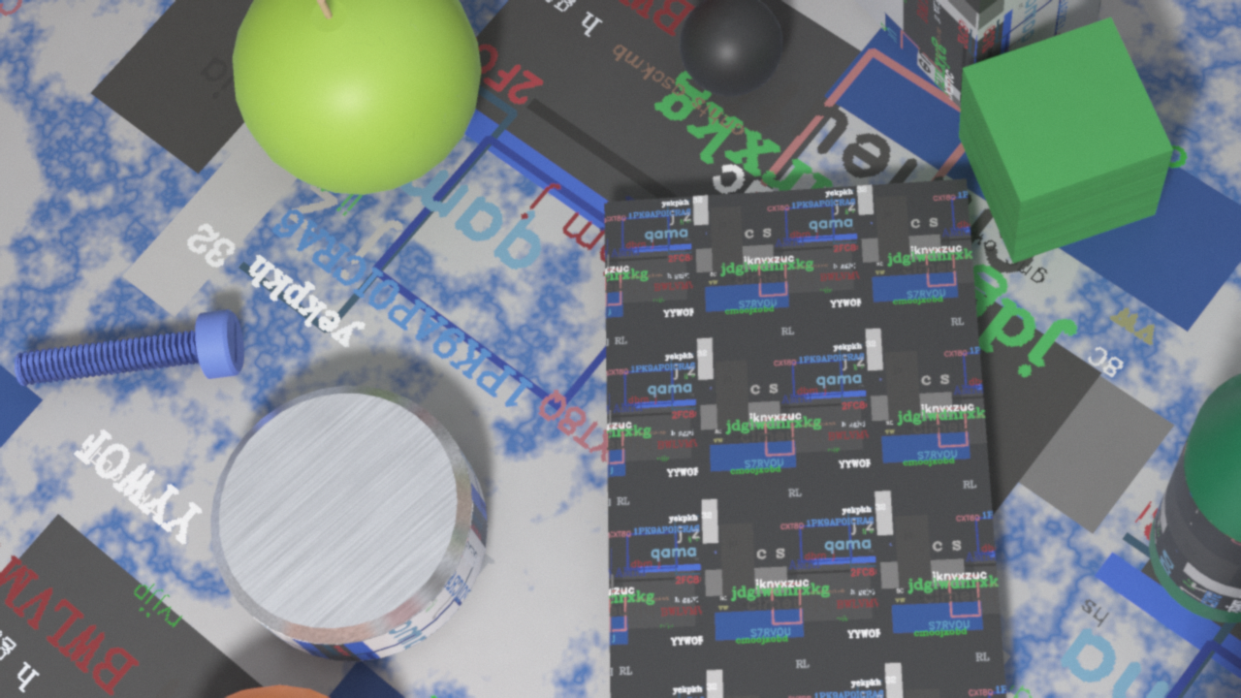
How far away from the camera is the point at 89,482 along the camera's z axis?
0.716 m

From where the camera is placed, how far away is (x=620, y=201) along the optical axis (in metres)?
0.711

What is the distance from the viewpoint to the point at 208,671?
0.688 meters

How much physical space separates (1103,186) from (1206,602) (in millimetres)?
133

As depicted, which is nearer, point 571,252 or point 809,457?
point 809,457

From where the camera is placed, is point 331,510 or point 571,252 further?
point 571,252

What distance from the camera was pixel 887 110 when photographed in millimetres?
727

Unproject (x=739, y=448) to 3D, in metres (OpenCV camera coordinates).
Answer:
(0.038, 0.032, 0.676)

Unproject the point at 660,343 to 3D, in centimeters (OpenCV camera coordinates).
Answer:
(1.3, -0.2, 69.2)

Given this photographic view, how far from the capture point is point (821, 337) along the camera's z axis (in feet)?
2.248

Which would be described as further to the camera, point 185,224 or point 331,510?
point 185,224

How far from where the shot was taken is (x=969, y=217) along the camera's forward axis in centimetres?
69.3

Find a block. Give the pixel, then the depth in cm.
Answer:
[1063, 140], 66.1 cm

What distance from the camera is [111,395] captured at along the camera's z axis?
0.726m

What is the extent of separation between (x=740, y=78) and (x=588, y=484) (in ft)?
0.480

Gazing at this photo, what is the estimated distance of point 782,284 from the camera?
693 millimetres

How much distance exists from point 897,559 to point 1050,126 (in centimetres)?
14.5

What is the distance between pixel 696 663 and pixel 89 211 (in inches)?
10.91
